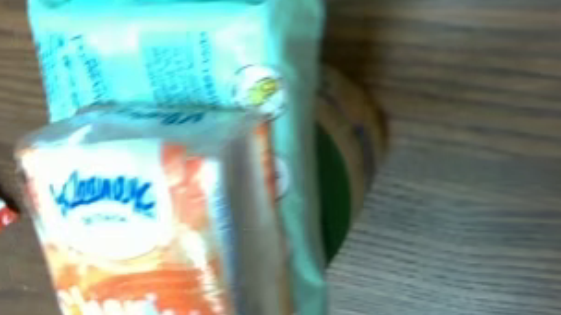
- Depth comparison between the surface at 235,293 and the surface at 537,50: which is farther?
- In terms of distance to the camera, between the surface at 235,293 and the surface at 537,50 the larger belongs to the surface at 537,50.
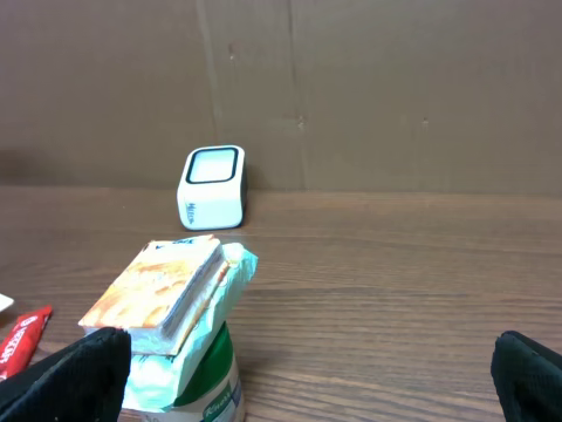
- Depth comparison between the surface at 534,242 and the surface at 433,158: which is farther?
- In terms of distance to the camera, between the surface at 534,242 and the surface at 433,158 the larger belongs to the surface at 433,158.
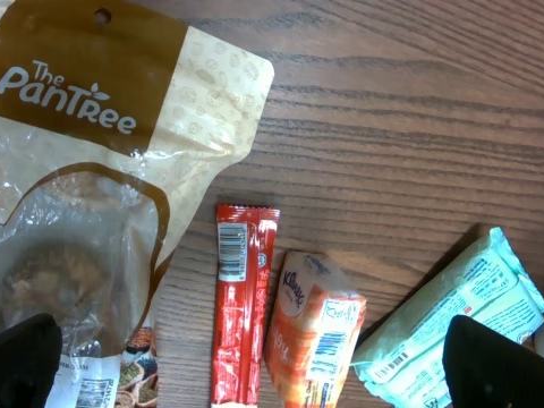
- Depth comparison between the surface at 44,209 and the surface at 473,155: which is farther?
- In terms of distance to the camera, between the surface at 44,209 and the surface at 473,155 the larger belongs to the surface at 473,155.
